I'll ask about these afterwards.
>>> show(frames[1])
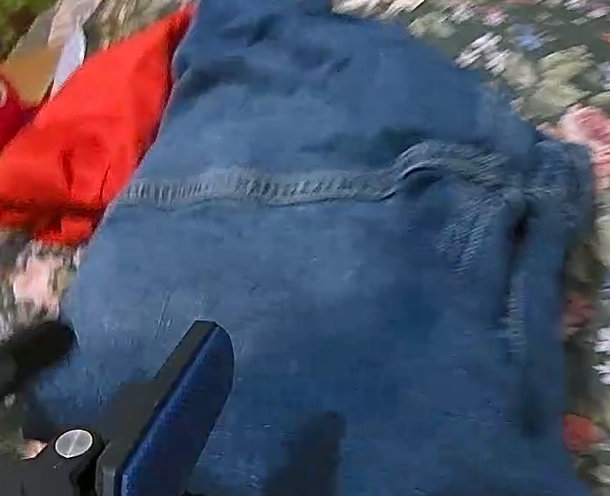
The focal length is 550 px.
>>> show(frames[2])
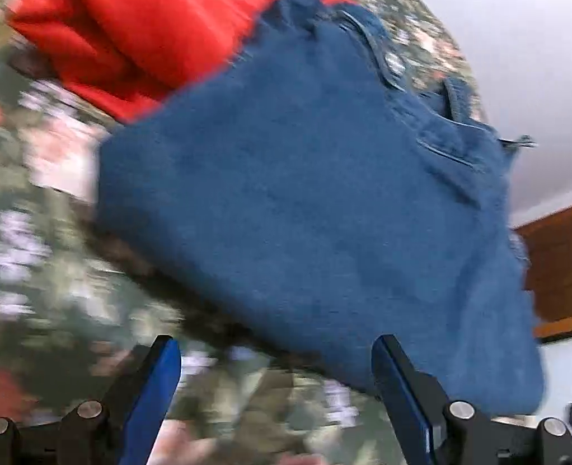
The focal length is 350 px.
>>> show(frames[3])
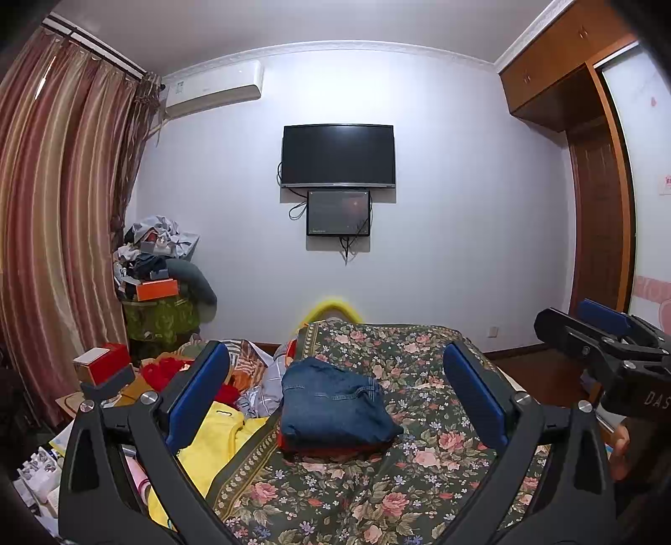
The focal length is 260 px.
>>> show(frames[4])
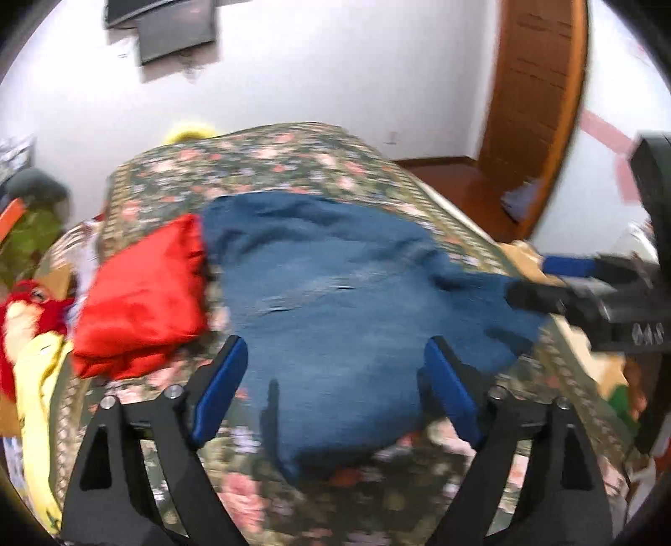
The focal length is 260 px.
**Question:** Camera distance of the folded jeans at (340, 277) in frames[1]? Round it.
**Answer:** Approximately 20 centimetres.

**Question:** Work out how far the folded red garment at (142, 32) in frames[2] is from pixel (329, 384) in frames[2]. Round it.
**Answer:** roughly 19 centimetres

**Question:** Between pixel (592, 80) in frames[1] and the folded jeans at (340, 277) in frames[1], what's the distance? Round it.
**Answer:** roughly 22 centimetres

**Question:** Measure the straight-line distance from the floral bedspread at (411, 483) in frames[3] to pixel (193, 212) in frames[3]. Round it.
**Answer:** Roughly 195 centimetres.

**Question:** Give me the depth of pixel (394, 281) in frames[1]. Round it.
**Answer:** Depth: 20 centimetres.

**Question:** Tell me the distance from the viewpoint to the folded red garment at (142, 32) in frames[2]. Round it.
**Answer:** That's 14 centimetres.

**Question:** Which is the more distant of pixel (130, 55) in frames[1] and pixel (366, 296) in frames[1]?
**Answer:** Pixel (130, 55) in frames[1], it's more distant.

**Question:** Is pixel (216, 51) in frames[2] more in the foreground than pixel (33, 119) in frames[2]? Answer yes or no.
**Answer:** No

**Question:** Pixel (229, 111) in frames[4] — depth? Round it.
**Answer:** Roughly 106 centimetres from the viewpoint.

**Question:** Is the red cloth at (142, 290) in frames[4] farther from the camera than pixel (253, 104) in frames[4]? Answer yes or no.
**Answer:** No

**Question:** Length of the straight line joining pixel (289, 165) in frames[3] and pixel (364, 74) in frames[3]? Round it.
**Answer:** I'd say 94 centimetres.

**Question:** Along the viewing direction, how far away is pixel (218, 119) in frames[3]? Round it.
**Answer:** 156 centimetres.

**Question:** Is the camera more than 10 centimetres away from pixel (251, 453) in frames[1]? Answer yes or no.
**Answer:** Yes

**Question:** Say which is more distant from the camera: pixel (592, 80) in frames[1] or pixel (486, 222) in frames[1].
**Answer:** Pixel (592, 80) in frames[1] is the farther one.

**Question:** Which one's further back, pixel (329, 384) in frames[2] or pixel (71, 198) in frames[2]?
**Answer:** Pixel (329, 384) in frames[2] is farther.

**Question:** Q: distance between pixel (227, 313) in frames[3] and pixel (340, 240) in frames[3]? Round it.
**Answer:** Roughly 98 centimetres.

